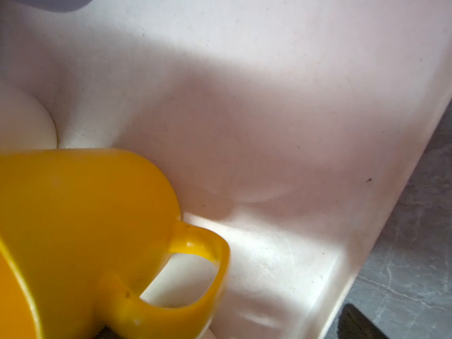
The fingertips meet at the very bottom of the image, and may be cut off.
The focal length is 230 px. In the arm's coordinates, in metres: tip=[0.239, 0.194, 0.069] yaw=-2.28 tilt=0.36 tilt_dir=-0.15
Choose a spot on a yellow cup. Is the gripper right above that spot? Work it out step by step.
Yellow cup: at (46, 235)
Going straight down, the gripper lands at: (253, 260)
Error right in the image ≈ -0.047 m
Error up in the image ≈ 0.043 m
Image right, in the arm's axes = (cos(yaw), sin(yaw)) = (cos(-2.28), sin(-2.28)) = (-0.651, -0.759)
Image up, in the arm's axes = (-sin(yaw), cos(yaw)) = (0.759, -0.651)
Move = error right × image right + error up × image up = -0.047 × (-0.651, -0.759) + 0.043 × (0.759, -0.651) = (0.063, 0.008) m
Target = tip + move = (0.239, 0.194) + (0.063, 0.008) = (0.302, 0.202) m
Length of the move = √(0.063² + 0.008²) = 0.064 m
Lined up (within 0.02 m)? 0.064 ≥ 0.02, so no
